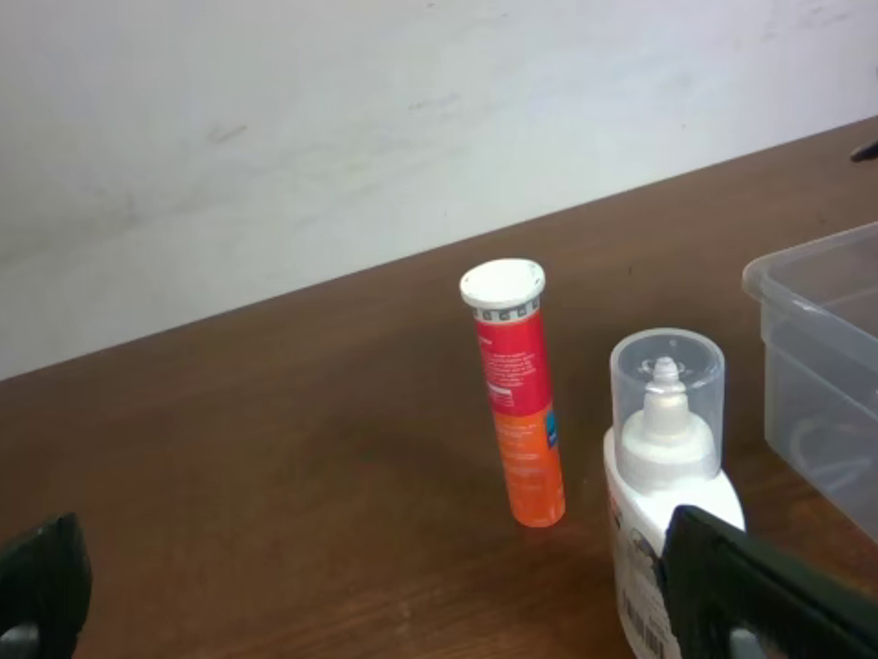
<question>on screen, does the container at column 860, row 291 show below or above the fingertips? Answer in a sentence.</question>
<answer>The container at column 860, row 291 appears above the fingertips in the photo.</answer>
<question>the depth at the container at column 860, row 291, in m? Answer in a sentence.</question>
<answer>I'd estimate 0.283 metres.</answer>
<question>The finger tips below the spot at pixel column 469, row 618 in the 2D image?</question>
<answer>No.</answer>
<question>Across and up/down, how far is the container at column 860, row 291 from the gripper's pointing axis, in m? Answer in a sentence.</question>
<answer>Move the gripper 0.232 metres to the right and 0.035 metres down.</answer>
